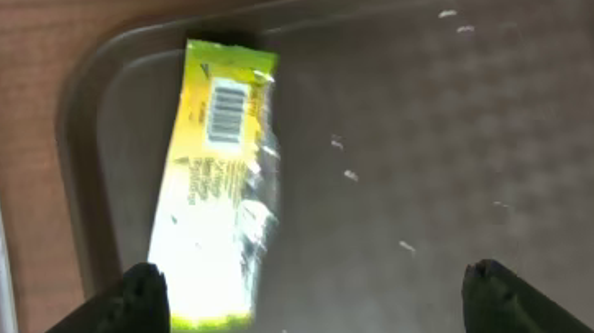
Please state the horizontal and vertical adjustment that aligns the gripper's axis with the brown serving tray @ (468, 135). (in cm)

right: 8.4, then down: 6.9

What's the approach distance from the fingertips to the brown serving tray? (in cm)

17.7

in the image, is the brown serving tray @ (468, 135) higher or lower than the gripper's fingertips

higher

